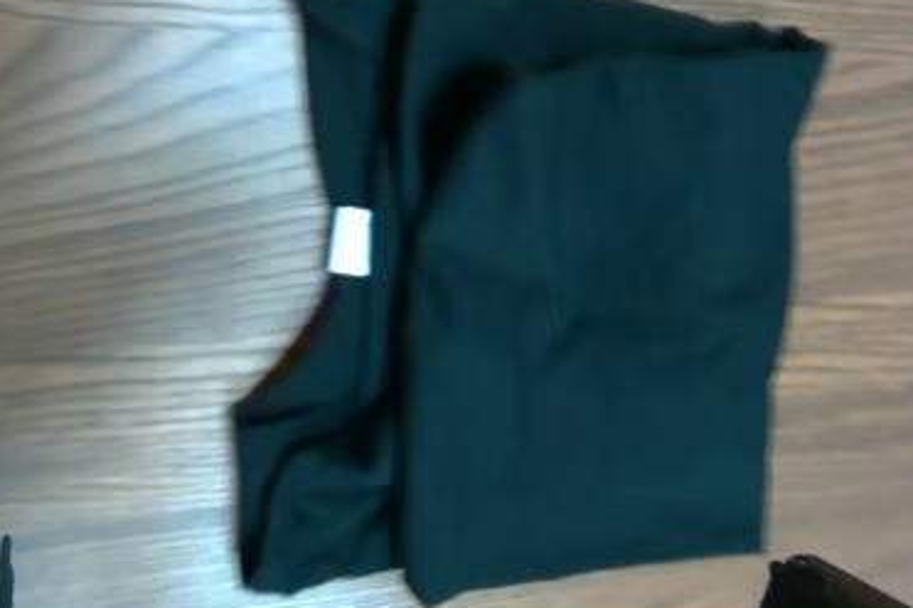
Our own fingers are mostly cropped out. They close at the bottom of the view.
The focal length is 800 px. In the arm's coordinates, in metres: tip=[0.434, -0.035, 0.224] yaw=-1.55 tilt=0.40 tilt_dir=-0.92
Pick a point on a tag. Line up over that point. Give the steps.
Tag: at (353, 220)
Spot straight below the gripper: (193, 257)
Error right in the picture ≈ 0.060 m
Error up in the picture ≈ 0.015 m
Picture right, in the arm's axes = (cos(yaw), sin(yaw)) = (cos(-1.55), sin(-1.55)) = (0.021, -1.000)
Picture up, in the arm's axes = (-sin(yaw), cos(yaw)) = (1.000, 0.021)
Move = error right × picture right + error up × picture up = 0.060 × (0.021, -1.000) + 0.015 × (1.000, 0.021) = (0.016, -0.060) m
Target = tip + move = (0.434, -0.035) + (0.016, -0.060) = (0.450, -0.095) m
Length of the move = √(0.016² + (-0.060)²) = 0.062 m
Lined up already (within 0.02 m)? 0.062 ≥ 0.02, so no
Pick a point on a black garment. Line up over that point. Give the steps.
Black garment: at (505, 429)
Spot straight below the gripper: (193, 257)
Error right in the picture ≈ 0.121 m
Error up in the picture ≈ -0.074 m
Picture right, in the arm's axes = (cos(yaw), sin(yaw)) = (cos(-1.55), sin(-1.55)) = (0.021, -1.000)
Picture up, in the arm's axes = (-sin(yaw), cos(yaw)) = (1.000, 0.021)
Move = error right × picture right + error up × picture up = 0.121 × (0.021, -1.000) + (-0.074) × (1.000, 0.021) = (-0.071, -0.123) m
Target = tip + move = (0.434, -0.035) + (-0.071, -0.123) = (0.363, -0.158) m
Length of the move = √((-0.071)² + (-0.123)²) = 0.142 m
Lined up already (within 0.02 m)? 0.142 ≥ 0.02, so no
